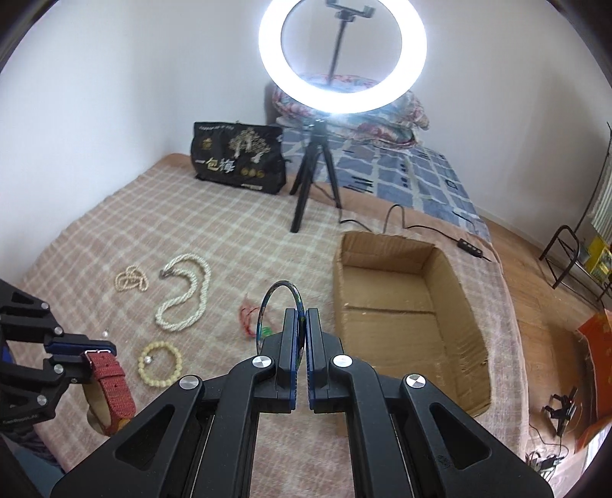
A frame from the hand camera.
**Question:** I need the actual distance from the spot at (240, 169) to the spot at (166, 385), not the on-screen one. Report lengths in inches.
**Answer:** 17.0 in

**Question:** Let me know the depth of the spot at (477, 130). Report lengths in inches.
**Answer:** 40.7 in

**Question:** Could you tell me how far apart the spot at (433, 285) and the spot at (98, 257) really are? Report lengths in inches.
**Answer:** 22.2 in

